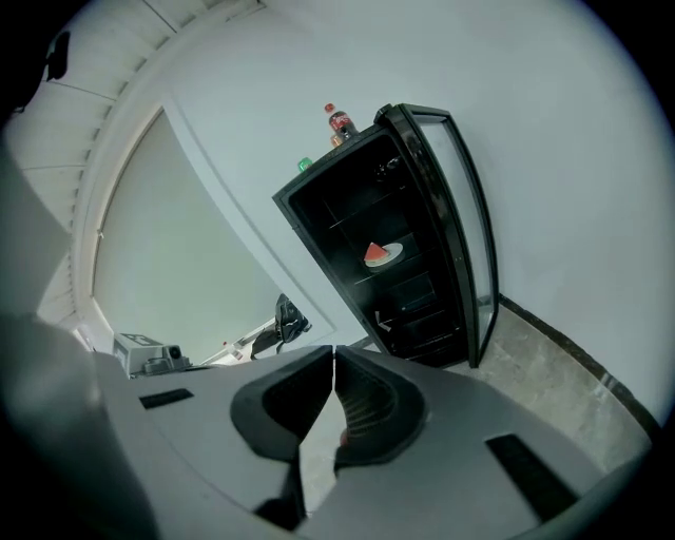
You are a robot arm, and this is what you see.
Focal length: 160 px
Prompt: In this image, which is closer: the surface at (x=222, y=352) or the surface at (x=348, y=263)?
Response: surface at (x=348, y=263)

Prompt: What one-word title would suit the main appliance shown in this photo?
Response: Fridge

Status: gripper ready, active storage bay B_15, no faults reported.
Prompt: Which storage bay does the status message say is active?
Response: Bay B_15

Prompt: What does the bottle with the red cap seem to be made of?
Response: It seems to be made of clear plastic.

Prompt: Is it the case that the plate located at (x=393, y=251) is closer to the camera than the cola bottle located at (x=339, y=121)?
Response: no

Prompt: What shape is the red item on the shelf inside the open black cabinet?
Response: A triangular wedge

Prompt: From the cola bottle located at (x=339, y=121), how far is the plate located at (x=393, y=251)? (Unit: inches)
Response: 19.0

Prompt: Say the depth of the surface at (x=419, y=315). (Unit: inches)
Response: 30.6

